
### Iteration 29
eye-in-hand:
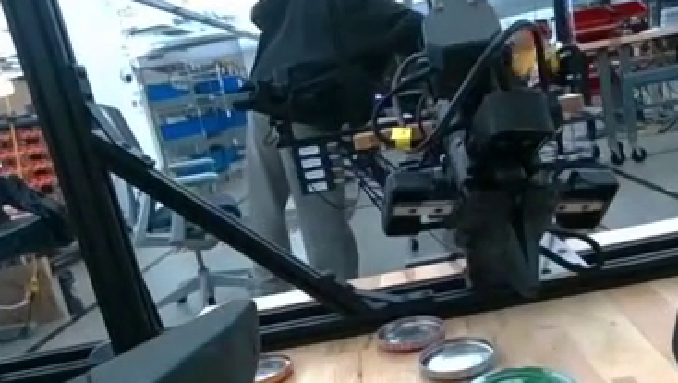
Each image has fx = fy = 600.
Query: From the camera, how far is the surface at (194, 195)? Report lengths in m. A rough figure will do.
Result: 0.58 m
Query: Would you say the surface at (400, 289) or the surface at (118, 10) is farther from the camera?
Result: The surface at (118, 10)
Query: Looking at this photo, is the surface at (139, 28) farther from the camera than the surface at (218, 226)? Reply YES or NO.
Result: YES
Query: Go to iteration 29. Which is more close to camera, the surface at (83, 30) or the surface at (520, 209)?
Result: The surface at (520, 209)

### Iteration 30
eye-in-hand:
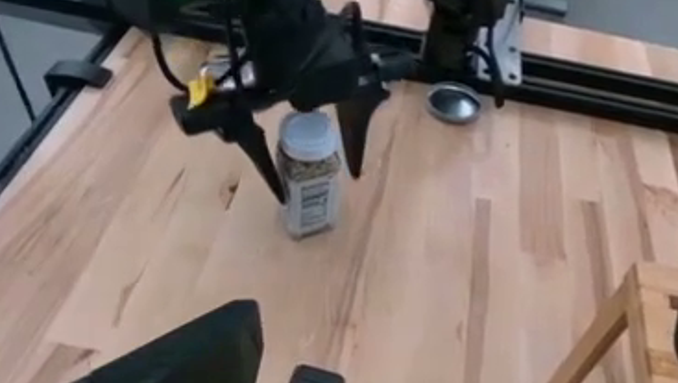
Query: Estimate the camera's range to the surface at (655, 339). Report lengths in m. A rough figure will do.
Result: 0.28 m
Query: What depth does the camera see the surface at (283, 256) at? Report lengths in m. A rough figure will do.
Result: 0.51 m
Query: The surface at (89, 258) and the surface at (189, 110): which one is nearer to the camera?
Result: The surface at (189, 110)

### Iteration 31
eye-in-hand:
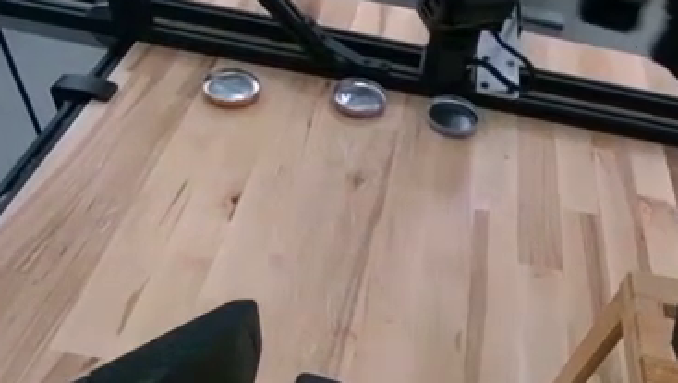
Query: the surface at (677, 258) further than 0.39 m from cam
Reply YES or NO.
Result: YES
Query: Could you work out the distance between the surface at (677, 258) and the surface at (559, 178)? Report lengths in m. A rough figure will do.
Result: 0.14 m
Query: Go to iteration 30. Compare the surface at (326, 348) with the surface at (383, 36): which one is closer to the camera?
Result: The surface at (326, 348)
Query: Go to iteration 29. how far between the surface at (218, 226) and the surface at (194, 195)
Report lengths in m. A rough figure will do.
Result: 0.04 m
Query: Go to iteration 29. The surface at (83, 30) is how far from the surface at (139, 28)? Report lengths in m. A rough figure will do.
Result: 0.36 m
